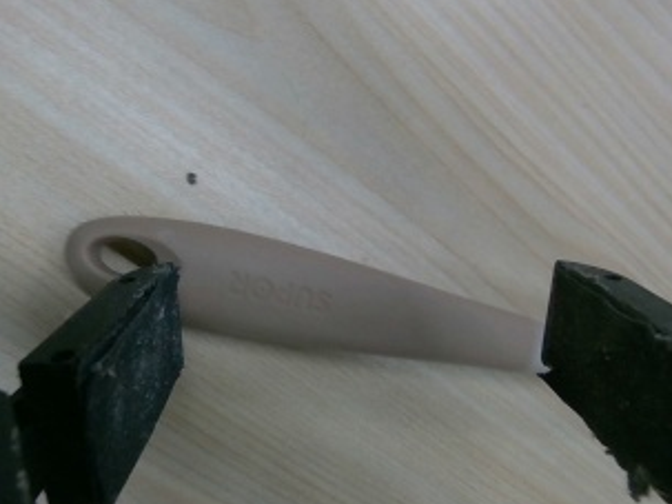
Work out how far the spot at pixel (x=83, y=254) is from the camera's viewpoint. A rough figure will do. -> It's about 10 centimeters away.
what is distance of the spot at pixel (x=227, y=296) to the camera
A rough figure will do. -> It's about 11 centimeters away.
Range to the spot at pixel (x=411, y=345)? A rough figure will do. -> The camera is 13 centimeters from the spot at pixel (x=411, y=345).
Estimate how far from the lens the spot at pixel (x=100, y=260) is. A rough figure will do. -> Somewhere near 10 centimeters.
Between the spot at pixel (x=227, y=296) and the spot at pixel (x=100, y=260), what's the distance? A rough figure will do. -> Around 3 centimeters.
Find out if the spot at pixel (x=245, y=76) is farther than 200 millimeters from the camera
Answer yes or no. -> No.
